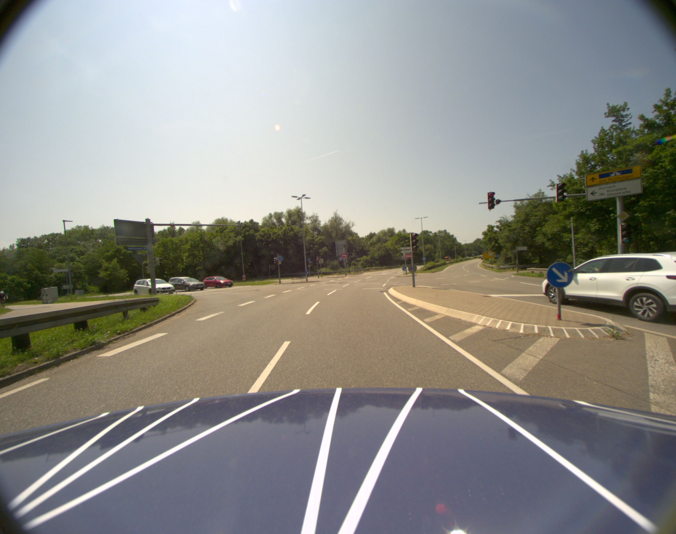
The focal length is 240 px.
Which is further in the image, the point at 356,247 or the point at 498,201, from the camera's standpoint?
the point at 356,247

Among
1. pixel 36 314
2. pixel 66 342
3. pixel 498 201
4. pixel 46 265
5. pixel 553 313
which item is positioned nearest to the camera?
pixel 66 342

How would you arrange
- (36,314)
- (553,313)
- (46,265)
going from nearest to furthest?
(553,313) → (36,314) → (46,265)

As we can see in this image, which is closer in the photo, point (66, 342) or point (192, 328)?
point (66, 342)

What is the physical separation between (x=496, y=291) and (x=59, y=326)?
1601 cm

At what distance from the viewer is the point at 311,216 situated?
68129 millimetres

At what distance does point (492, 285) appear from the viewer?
15.5 metres

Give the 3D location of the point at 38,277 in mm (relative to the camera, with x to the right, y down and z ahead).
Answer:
(-90975, 2214, 71835)

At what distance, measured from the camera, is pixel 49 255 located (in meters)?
76.7

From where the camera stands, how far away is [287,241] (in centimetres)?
5093

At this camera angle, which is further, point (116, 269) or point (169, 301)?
point (116, 269)

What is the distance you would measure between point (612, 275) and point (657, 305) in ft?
4.74

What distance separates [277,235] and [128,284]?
52.3 meters

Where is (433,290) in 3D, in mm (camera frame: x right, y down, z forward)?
(5367, 1171, 13572)

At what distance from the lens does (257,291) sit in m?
19.5

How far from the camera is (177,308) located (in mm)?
9588

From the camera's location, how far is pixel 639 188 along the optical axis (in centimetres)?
1331

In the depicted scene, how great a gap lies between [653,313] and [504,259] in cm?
3829

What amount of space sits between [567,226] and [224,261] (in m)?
57.2

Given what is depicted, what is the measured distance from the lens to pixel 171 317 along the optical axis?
8066mm

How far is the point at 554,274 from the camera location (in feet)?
17.3

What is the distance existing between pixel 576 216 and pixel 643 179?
4.30 metres

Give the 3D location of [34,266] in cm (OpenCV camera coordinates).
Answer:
(-9175, -97, 7152)
